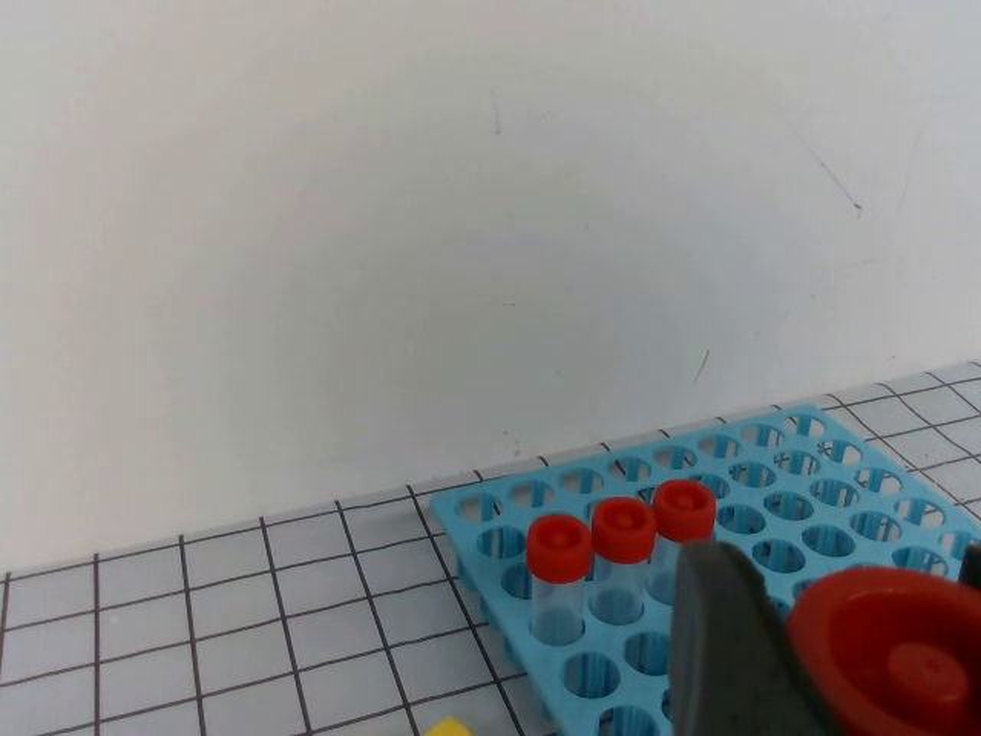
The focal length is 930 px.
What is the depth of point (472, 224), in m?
0.564
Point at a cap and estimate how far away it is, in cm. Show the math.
Location: (560, 548)
Edge pixels: (560, 514), (560, 583)
Apparent size = 583 - 514 = 69 px
Actual size: about 3.4 cm
Depth = focal length * actual size / apparent size = 930 * 3.4 / 69 = 45.8 cm
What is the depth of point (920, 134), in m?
0.641
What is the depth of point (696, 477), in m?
0.597
